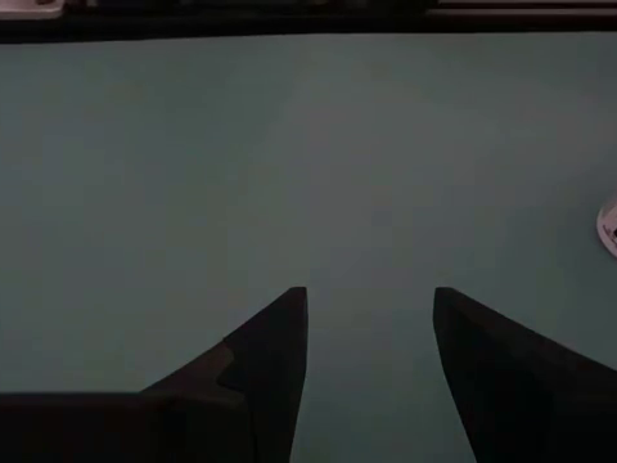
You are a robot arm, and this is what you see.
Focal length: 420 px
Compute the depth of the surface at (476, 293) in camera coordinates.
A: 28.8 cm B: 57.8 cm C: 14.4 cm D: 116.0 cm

C

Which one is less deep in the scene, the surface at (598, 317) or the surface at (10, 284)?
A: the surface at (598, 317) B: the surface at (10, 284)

A

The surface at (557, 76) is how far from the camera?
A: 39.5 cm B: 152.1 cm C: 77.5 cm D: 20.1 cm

D

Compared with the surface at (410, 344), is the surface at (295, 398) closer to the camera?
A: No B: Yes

B

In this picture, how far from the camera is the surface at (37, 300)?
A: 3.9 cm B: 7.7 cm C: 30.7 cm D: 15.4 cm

D

